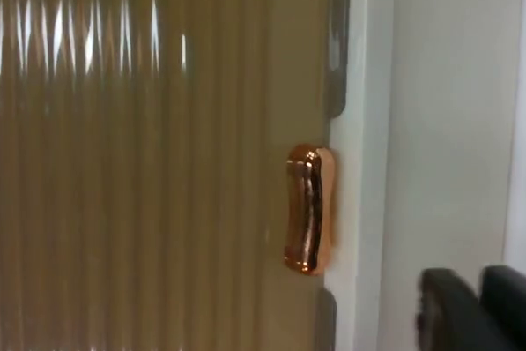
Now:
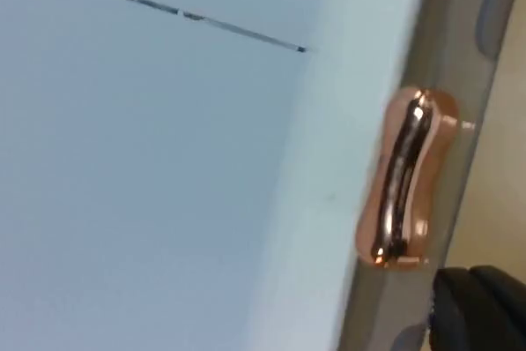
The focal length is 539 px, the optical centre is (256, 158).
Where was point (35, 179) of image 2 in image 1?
out of view
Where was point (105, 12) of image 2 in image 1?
out of view
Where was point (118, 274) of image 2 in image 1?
out of view
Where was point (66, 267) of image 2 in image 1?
out of view
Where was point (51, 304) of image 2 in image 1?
out of view
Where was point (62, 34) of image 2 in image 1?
out of view
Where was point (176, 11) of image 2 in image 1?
out of view
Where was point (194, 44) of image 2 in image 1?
out of view
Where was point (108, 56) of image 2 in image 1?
out of view
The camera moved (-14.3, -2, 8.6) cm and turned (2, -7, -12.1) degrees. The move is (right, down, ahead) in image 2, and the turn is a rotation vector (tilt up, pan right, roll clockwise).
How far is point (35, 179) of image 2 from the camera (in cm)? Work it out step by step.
Same point in image 1: out of view, so can't triangulate
Depth by eye ≈ 31.6 cm
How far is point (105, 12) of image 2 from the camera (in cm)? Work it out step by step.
Same point in image 1: out of view, so can't triangulate
Depth by eye ≈ 28.6 cm
